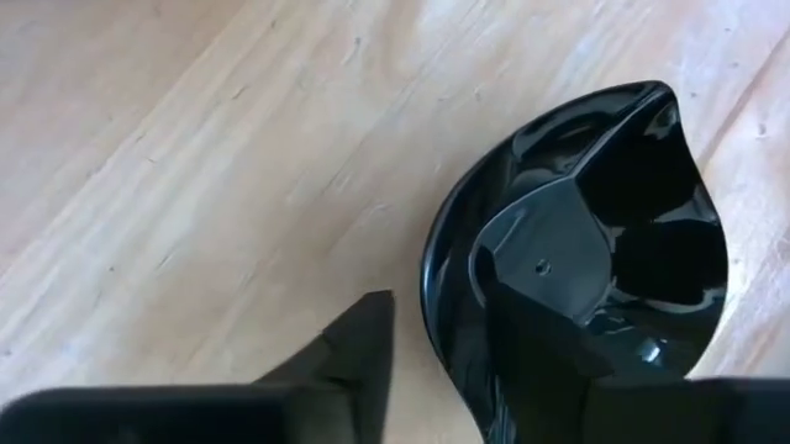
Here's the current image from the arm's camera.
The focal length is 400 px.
Depth aside, aligning with the glossy black teardrop plate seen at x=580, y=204 needs a move of 3.9 cm to the right and 2.4 cm up.
Moving straight along its axis, the tool tip reaches the level of the glossy black teardrop plate after 0.7 cm.
